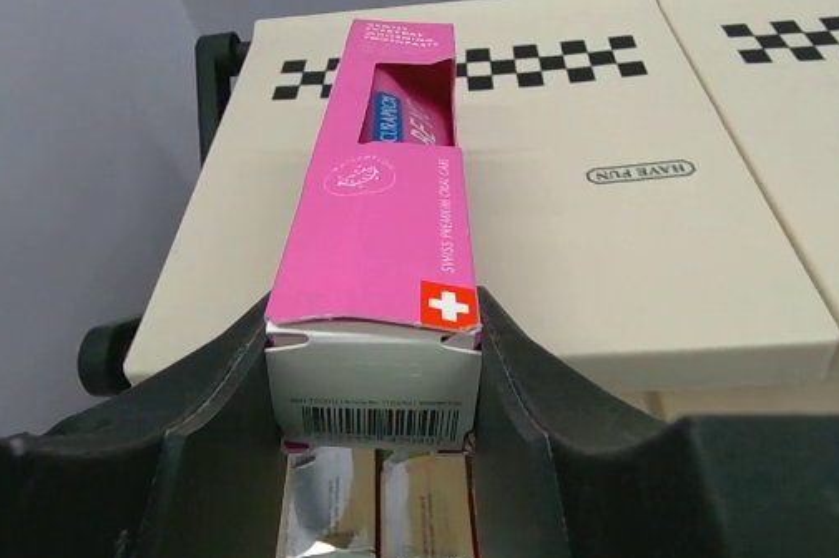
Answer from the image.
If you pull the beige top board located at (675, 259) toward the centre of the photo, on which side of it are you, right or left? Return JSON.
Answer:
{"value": "left"}
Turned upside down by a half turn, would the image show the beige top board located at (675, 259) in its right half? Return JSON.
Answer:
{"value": "no"}
